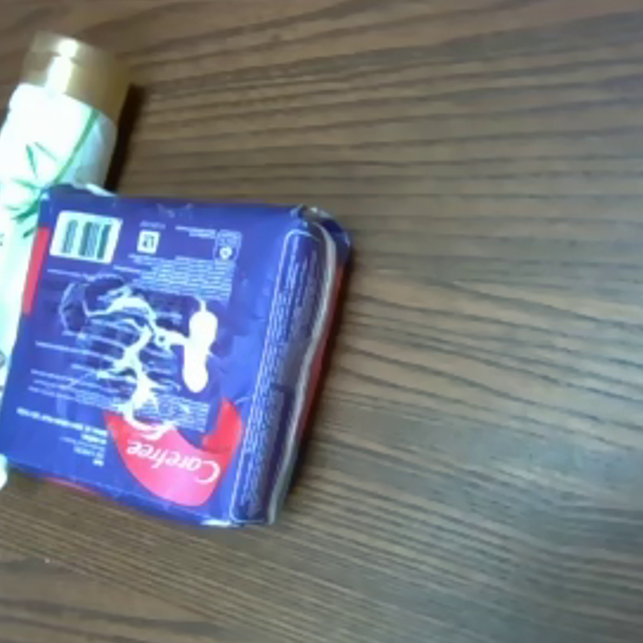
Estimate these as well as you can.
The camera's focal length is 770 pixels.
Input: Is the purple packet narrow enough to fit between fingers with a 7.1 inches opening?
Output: yes
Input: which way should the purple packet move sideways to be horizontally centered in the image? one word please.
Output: right
